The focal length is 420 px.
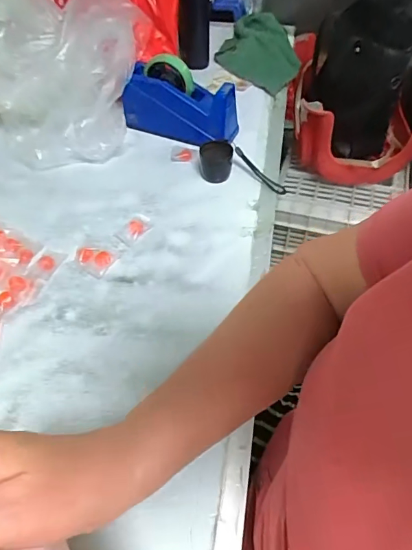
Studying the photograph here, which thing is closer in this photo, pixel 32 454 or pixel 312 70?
pixel 32 454

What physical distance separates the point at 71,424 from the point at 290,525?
0.264m

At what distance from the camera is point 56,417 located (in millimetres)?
451

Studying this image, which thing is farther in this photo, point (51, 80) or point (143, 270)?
point (51, 80)

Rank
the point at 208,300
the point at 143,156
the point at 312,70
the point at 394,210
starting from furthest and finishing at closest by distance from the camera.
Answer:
1. the point at 312,70
2. the point at 143,156
3. the point at 208,300
4. the point at 394,210

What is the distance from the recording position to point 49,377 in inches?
19.03

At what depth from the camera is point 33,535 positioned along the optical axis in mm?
197

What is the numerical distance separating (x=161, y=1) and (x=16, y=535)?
88.4 centimetres

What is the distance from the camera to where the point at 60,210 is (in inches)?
25.34

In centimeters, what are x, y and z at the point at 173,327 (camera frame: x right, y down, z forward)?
(-4.0, 6.5, 51.6)

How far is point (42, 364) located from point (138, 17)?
61.3 cm

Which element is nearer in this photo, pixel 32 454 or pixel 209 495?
pixel 32 454

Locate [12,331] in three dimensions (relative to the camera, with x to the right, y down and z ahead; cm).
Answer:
(-24.0, 7.0, 51.4)

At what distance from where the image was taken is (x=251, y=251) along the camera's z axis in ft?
1.946

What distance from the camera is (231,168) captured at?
0.689 metres

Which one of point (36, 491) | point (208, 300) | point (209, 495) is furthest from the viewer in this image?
point (208, 300)

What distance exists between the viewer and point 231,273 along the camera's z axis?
0.568m

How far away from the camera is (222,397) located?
0.279 m

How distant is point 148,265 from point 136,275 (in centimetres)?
2.3

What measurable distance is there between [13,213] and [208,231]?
29.9cm

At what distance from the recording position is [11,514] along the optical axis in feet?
0.629

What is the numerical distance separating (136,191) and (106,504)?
52.2cm

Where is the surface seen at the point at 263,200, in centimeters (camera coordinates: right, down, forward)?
(9.1, -11.8, 65.7)
